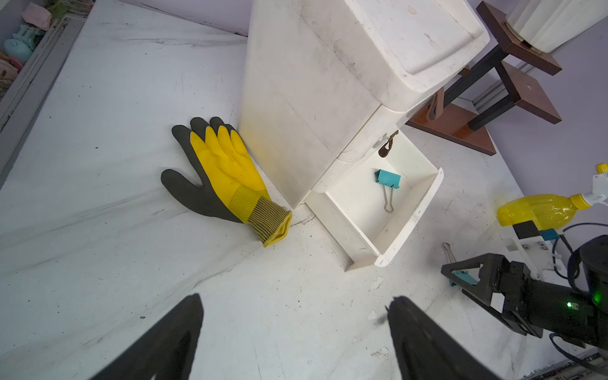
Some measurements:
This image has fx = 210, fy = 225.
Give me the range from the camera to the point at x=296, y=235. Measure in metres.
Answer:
0.35m
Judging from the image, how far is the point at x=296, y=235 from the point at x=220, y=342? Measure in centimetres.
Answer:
17cm
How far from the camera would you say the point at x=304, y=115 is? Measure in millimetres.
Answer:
242mm
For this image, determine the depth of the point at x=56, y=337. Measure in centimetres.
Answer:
22cm
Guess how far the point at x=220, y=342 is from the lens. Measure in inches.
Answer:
10in
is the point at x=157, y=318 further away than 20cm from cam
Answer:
yes
